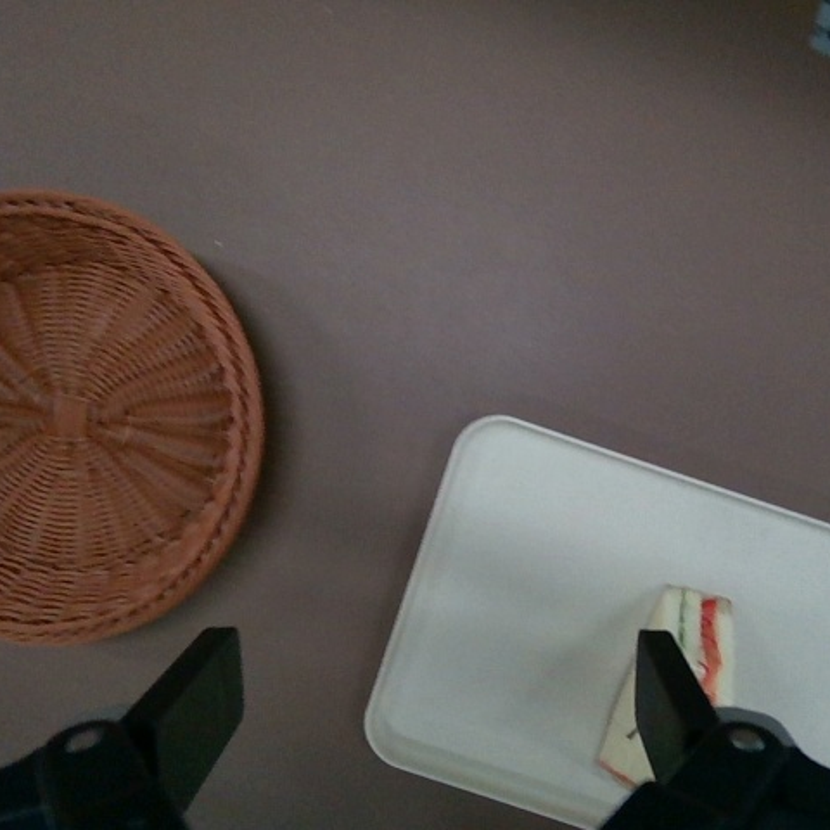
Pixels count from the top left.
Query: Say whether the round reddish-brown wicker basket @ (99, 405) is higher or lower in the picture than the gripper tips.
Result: higher
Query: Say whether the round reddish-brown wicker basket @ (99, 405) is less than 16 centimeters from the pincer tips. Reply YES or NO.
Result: NO
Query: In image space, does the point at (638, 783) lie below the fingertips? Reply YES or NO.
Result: YES
